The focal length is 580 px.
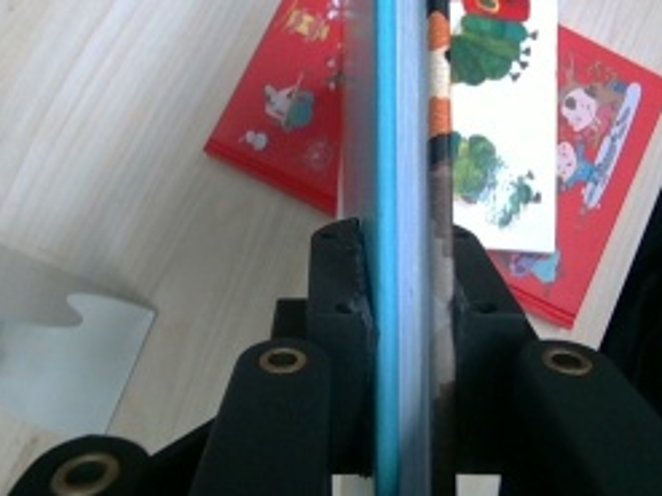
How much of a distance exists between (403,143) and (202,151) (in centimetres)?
29.2

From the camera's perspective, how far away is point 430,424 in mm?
75

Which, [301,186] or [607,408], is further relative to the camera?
[301,186]

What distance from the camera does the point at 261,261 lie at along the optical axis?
1.154 feet

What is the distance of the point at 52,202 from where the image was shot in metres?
0.346

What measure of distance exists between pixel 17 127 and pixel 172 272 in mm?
128

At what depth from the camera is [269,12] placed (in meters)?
0.363

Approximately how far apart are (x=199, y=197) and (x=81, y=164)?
0.239ft

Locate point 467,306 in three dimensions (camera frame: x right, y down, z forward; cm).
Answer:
(1.9, 0.8, 8.1)

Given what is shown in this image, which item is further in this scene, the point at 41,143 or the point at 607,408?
the point at 41,143

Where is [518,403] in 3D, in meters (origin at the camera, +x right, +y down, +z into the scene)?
(0.024, 0.019, 0.073)

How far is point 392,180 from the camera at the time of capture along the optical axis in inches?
3.11

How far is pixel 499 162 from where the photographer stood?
1.112 ft

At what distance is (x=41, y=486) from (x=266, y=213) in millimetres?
300

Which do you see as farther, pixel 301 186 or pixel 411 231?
pixel 301 186

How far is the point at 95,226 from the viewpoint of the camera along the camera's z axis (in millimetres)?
346

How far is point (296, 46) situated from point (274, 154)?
0.222 ft

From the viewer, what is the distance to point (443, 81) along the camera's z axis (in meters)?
0.080

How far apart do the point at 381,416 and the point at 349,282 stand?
21mm

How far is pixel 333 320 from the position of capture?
0.079 metres

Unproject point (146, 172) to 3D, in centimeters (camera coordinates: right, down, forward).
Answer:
(-11.1, -4.5, 35.0)
